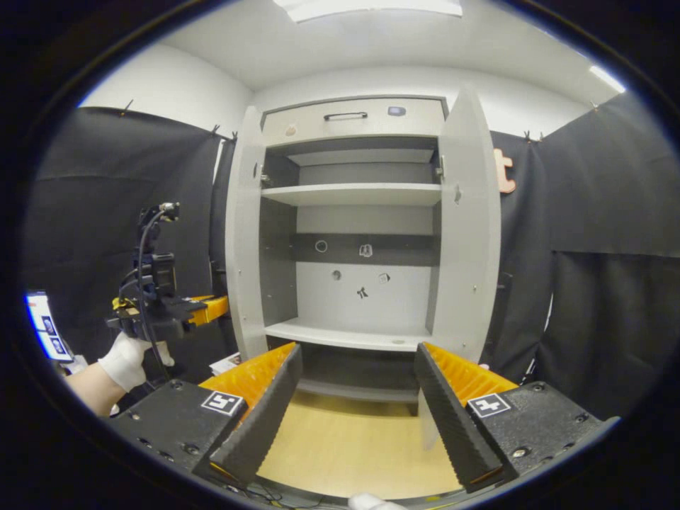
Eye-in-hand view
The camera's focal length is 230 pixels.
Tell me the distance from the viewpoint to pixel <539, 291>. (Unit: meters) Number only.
0.858
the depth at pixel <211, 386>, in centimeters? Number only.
8.1
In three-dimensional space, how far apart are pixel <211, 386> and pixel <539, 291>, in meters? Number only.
1.383
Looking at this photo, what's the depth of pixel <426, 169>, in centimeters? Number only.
73.7
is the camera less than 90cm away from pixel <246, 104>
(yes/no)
no
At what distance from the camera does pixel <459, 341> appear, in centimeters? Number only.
31.5
